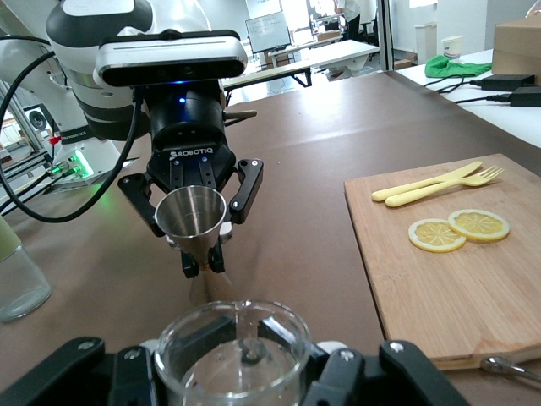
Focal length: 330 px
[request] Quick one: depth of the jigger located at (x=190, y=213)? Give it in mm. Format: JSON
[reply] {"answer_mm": 249}
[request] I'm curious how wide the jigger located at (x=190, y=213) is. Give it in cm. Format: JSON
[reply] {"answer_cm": 4.9}
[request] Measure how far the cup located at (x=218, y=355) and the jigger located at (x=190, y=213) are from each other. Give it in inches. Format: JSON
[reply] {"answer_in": 5.6}
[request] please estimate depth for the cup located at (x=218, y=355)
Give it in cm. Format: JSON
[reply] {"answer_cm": 12.1}
